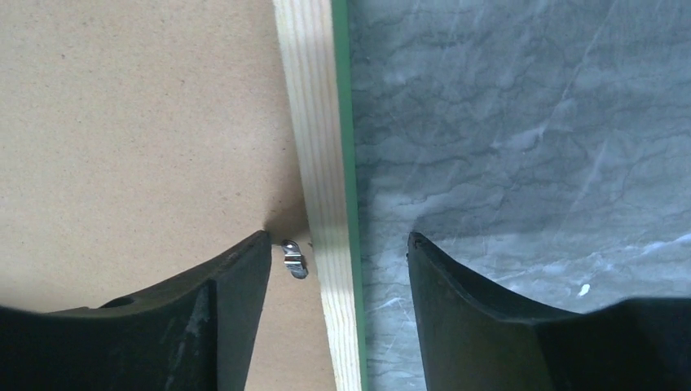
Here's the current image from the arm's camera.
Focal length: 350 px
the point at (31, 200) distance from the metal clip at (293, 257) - 13.5 centimeters
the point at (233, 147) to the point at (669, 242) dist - 17.1 centimeters
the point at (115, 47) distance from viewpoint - 11.7 centimeters
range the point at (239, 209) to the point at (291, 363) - 12.9 centimeters
